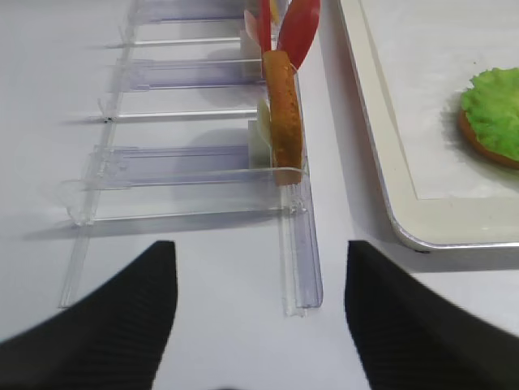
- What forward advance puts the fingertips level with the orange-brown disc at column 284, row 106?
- 148 millimetres
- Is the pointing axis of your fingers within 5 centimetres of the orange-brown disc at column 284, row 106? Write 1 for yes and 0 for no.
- 1
